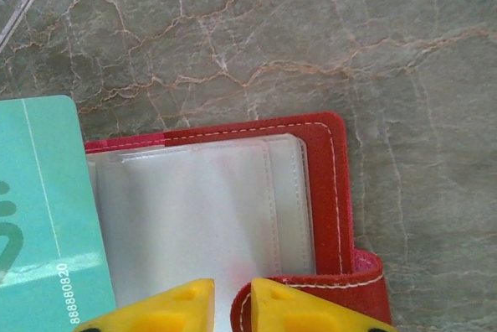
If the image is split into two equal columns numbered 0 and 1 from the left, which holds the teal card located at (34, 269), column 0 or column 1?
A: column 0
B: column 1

A

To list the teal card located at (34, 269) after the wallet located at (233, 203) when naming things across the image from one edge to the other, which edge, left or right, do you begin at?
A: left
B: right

B

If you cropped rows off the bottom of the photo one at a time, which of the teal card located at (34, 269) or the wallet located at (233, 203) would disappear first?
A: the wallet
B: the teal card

B

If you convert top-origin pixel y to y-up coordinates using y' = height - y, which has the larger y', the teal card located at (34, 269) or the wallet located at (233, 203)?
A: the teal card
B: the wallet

B

